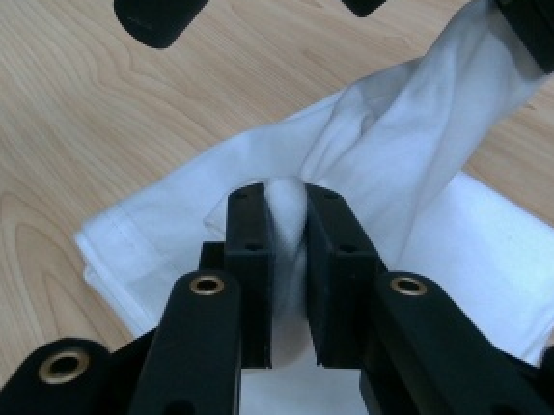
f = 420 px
Prompt: Give me the range from the camera to the surface at (369,22).
[A] 660 millimetres
[B] 334 millimetres
Response: [B] 334 millimetres

Prompt: Given the surface at (136,43) and the surface at (365,354), return the one farther from the camera.
[A] the surface at (136,43)
[B] the surface at (365,354)
Response: [A] the surface at (136,43)

Prompt: Which is nearer to the camera, would you say: the surface at (284,253) or the surface at (423,230)?
[A] the surface at (423,230)
[B] the surface at (284,253)
Response: [B] the surface at (284,253)

Prompt: How far is the surface at (170,282) from where the picture was taken?
[A] 197 millimetres
[B] 49 millimetres
[C] 395 millimetres
[D] 99 millimetres
Response: [A] 197 millimetres

Prompt: What's the distance to the surface at (305,8) from the camera position?
[A] 1488 millimetres
[B] 168 millimetres
[C] 348 millimetres
[D] 720 millimetres
Response: [C] 348 millimetres

Prompt: Estimate the real-world distance between the surface at (170,282) and the surface at (369,22).
[A] 128 millimetres
[B] 258 millimetres
Response: [B] 258 millimetres

Prompt: Estimate the true distance between the surface at (423,230) and the surface at (284,253).
[A] 137 millimetres
[B] 301 millimetres
[C] 659 millimetres
[D] 63 millimetres
Response: [A] 137 millimetres

